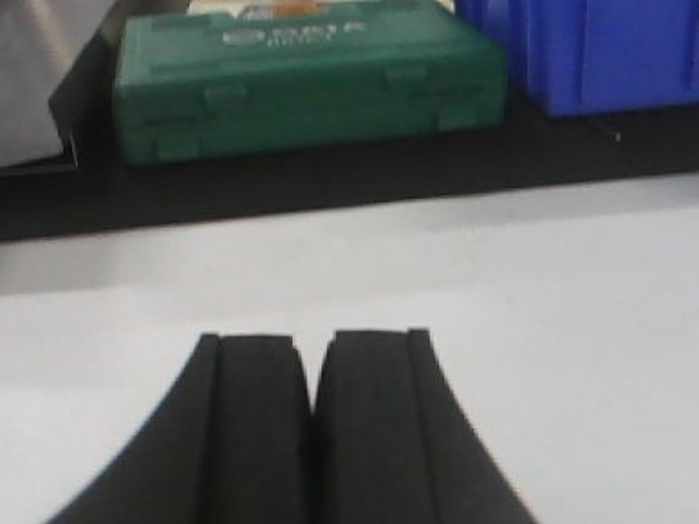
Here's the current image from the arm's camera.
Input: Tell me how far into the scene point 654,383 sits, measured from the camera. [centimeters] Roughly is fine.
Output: 51 cm from the camera.
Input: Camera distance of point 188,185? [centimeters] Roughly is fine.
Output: Looks like 74 cm.
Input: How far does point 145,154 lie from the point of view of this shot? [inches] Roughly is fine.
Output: Roughly 29 in.
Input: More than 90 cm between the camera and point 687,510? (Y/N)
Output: N
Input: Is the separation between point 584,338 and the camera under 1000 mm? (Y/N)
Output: Y
